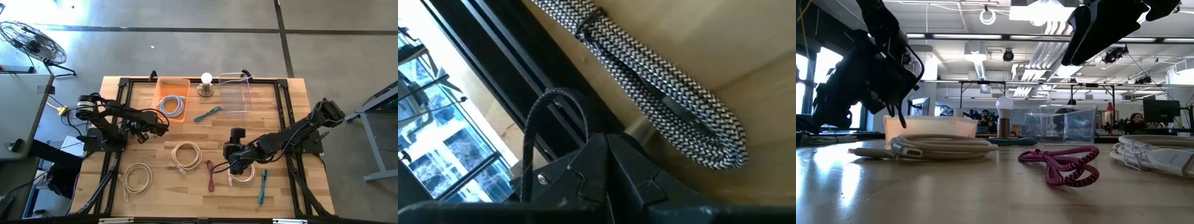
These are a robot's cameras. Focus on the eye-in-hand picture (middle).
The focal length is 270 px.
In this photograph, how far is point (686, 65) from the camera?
0.397 ft

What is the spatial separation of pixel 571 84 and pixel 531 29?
4.1 centimetres

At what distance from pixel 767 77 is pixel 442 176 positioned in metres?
2.917

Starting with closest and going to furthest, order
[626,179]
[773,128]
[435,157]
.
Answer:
[626,179] → [773,128] → [435,157]

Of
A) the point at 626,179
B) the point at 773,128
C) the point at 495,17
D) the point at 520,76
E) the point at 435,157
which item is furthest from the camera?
the point at 435,157

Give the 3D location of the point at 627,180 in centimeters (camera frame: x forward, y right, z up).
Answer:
(7.1, 0.8, -1.8)

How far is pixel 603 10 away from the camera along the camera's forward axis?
0.128 metres

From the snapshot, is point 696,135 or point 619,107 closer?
point 696,135

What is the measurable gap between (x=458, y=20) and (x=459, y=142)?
9.097 ft

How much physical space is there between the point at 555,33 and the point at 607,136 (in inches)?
3.36

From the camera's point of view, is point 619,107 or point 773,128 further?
point 619,107

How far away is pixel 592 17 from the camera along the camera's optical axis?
125 mm

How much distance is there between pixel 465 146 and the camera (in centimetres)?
265.8

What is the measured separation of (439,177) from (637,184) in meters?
2.914

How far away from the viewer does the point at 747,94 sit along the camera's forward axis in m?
0.112

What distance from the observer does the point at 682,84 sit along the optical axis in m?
0.114

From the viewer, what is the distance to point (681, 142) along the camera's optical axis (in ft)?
0.420

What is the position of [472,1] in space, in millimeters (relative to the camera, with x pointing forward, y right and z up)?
(160, -77, 69)

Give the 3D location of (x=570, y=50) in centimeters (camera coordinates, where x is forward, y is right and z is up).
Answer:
(15.9, -1.6, 3.7)

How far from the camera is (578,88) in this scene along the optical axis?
0.166 meters

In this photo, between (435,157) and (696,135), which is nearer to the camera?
(696,135)

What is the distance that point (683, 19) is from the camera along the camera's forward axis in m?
0.110
